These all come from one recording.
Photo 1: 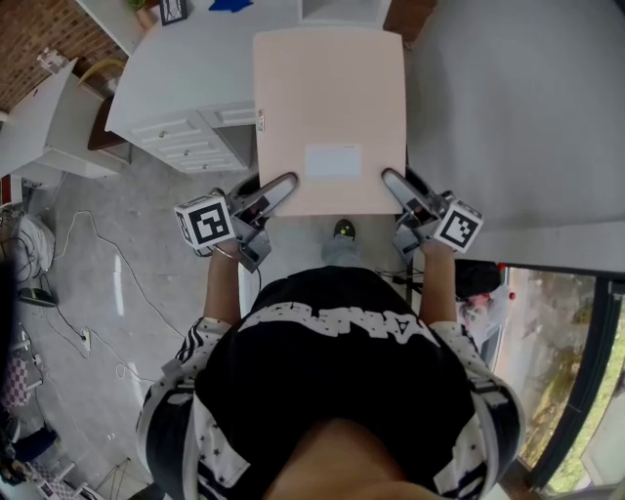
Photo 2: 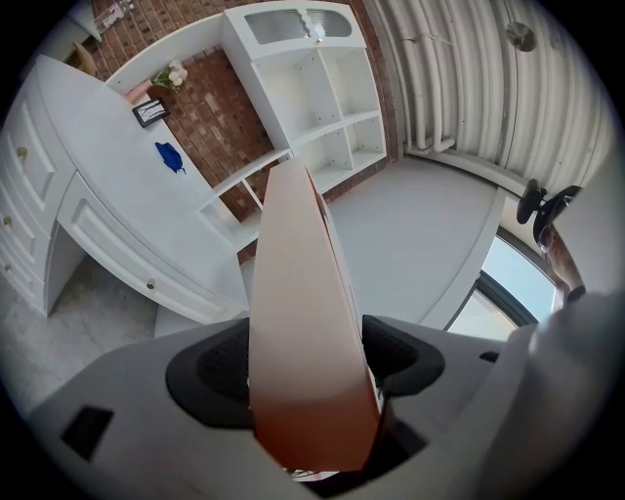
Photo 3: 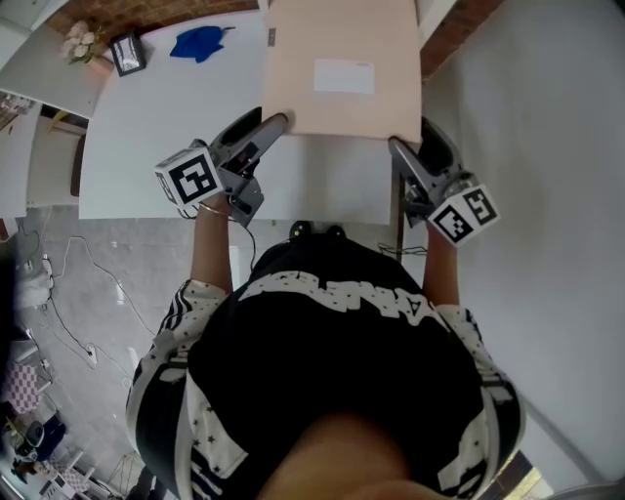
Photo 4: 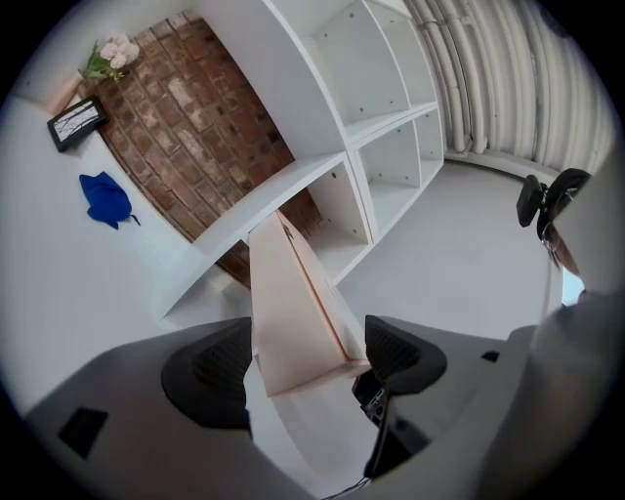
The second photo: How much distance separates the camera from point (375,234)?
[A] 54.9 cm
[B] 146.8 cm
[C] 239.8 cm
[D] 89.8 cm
[D]

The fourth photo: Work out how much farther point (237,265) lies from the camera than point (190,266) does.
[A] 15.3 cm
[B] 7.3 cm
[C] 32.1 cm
[C]

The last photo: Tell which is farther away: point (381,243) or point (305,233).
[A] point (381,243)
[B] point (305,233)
[A]

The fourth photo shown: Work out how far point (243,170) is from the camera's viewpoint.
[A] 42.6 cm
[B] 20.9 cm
[A]

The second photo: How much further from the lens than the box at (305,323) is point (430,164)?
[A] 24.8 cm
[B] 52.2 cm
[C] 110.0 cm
[C]

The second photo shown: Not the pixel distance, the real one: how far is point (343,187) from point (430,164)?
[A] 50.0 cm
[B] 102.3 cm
[B]

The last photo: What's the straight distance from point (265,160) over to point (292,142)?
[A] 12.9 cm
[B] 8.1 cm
[A]

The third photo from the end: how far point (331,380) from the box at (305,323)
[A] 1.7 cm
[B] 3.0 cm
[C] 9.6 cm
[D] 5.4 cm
[B]

